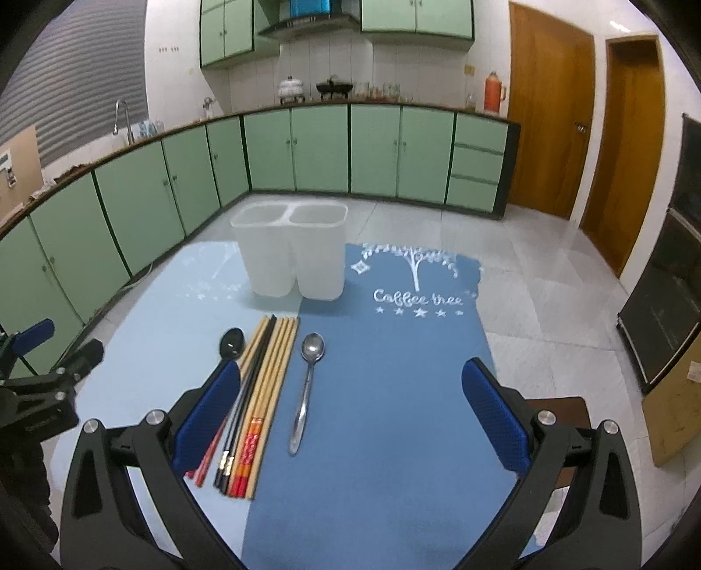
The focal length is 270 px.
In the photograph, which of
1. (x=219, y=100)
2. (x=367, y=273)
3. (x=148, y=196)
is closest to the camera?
(x=367, y=273)

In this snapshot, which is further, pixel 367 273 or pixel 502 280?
pixel 502 280

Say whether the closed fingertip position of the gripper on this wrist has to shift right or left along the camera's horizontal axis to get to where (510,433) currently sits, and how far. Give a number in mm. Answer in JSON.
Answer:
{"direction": "right", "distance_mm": 49}

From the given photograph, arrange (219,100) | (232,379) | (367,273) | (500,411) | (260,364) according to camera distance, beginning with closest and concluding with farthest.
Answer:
(500,411) < (232,379) < (260,364) < (367,273) < (219,100)

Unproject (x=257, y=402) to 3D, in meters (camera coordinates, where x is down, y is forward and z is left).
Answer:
(0.124, 0.255, 0.100)

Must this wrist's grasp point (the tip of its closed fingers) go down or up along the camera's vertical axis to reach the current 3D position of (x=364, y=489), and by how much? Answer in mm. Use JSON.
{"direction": "down", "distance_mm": 145}

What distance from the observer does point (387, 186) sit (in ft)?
6.25

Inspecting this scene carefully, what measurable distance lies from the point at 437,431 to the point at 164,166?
180.5cm

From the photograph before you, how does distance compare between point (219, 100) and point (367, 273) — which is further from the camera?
point (219, 100)

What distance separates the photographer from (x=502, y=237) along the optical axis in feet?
5.25

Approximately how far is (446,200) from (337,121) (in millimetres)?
985

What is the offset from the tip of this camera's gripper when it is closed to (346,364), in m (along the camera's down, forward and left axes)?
(0.053, 0.173, 0.007)

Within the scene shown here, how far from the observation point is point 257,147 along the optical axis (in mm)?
1939

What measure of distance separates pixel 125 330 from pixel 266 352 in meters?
0.27

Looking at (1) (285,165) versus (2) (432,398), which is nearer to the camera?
(2) (432,398)

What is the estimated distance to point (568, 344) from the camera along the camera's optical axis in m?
0.89

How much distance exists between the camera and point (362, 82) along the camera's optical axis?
5.044 feet

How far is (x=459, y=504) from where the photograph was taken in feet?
0.56

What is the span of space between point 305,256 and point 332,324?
95 millimetres

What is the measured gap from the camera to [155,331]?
330 millimetres

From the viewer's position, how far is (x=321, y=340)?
32.0cm

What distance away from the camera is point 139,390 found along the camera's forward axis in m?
0.25

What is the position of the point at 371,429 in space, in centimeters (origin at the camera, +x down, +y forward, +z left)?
(14.1, 23.9, -1.9)

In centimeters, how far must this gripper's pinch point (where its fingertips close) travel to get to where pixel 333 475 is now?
15.5

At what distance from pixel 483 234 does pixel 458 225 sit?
7.45 inches

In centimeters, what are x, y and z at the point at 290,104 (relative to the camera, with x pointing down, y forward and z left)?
(-138.3, 166.5, 46.5)

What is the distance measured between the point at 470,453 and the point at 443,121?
185.3 cm
